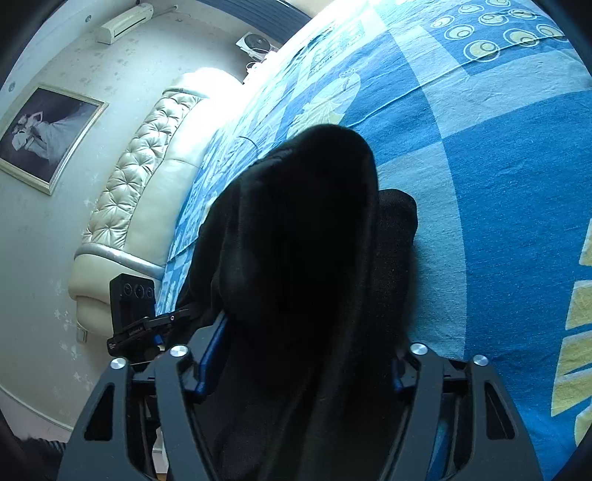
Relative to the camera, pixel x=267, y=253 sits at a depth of 8.9 cm.
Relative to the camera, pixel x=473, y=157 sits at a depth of 8.1 cm.
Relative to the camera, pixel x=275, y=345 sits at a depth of 10.5 cm.
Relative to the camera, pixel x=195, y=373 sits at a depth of 6.2 cm.
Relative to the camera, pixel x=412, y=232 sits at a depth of 9.4 cm.
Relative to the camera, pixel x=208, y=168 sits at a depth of 93.9 cm.
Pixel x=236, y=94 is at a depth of 145.0 cm.
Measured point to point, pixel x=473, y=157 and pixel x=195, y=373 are 15.1 cm apart.
